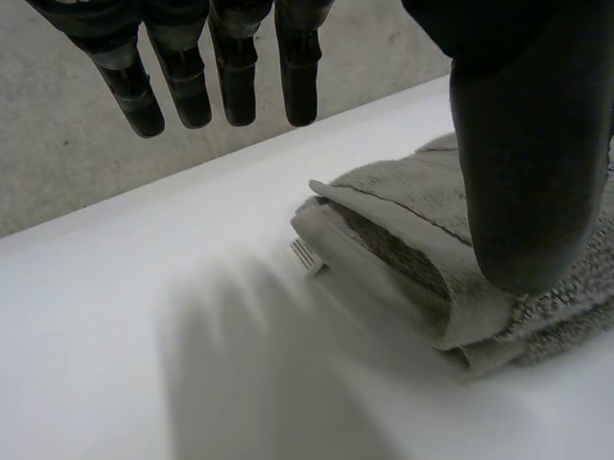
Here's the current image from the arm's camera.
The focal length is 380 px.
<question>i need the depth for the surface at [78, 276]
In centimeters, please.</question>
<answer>approximately 35.4 cm</answer>
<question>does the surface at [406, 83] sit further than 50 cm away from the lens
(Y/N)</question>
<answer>Y</answer>
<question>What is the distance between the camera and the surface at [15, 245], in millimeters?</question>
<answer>approximately 496 mm</answer>
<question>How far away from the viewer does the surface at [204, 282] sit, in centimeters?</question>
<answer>approximately 31.0 cm</answer>
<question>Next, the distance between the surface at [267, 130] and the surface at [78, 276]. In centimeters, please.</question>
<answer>approximately 43.5 cm</answer>
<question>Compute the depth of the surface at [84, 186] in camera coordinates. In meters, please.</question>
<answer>approximately 0.593 m</answer>
